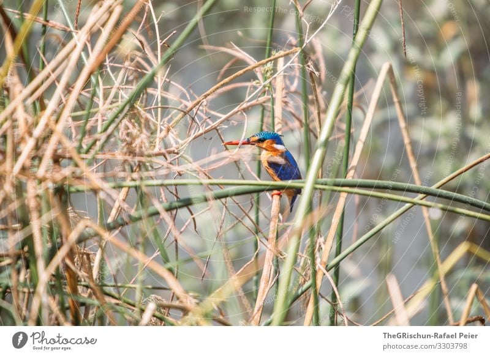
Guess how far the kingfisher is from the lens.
74.0 centimetres, roughly.
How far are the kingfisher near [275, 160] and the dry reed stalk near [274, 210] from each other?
Estimated: 5.3 centimetres.
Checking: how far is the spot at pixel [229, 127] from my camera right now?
About 75.9 centimetres from the camera.
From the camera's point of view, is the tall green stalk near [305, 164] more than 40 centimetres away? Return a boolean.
True
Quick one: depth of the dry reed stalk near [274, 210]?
73.6 centimetres.
